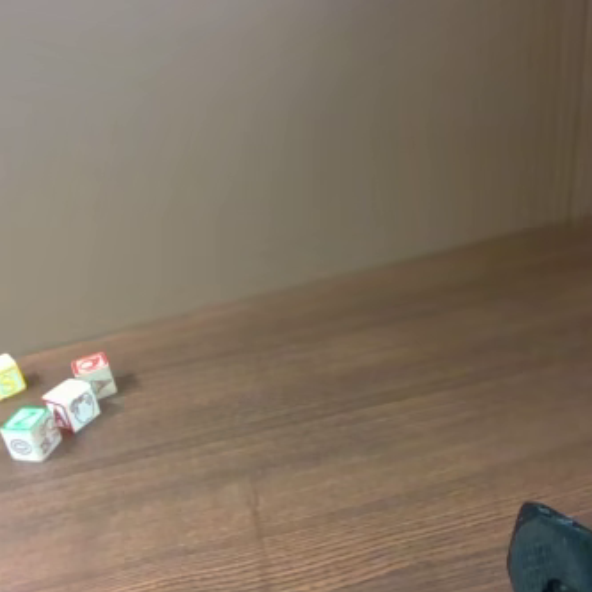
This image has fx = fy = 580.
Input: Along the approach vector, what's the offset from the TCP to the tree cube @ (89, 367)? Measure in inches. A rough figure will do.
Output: 14 in
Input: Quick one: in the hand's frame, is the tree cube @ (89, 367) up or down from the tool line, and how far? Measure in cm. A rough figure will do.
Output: 17 cm down
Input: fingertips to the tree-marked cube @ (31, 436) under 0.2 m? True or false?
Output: false
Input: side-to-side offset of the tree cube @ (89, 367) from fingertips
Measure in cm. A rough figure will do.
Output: 13 cm left
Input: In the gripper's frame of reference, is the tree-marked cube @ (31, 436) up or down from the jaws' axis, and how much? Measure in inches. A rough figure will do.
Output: 7 in down
